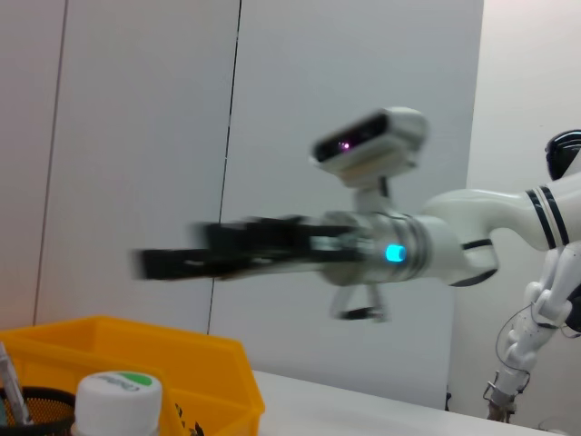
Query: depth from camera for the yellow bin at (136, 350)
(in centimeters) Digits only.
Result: 60.9
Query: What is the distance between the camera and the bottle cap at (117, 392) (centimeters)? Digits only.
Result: 20.3
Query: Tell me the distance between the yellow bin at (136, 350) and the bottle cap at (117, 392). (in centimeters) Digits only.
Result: 42.5
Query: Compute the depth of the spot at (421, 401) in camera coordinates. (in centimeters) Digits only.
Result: 88.2
